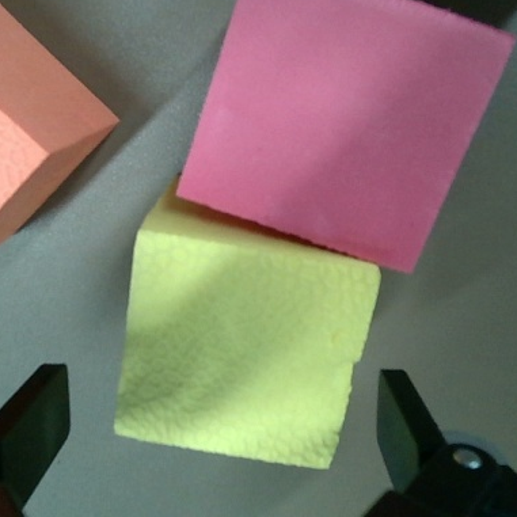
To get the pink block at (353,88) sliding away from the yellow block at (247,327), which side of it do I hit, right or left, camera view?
left
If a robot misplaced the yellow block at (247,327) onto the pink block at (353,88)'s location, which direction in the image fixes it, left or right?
left
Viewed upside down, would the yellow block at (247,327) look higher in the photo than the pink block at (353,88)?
yes
